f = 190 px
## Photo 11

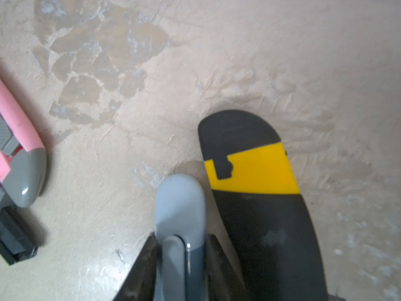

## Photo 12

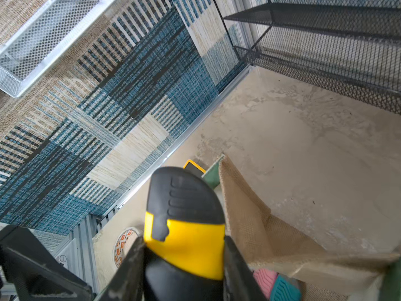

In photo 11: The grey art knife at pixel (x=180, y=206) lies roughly 2.4 centimeters from the fingertips.
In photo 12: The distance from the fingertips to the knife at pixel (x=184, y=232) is 2.4 centimeters.
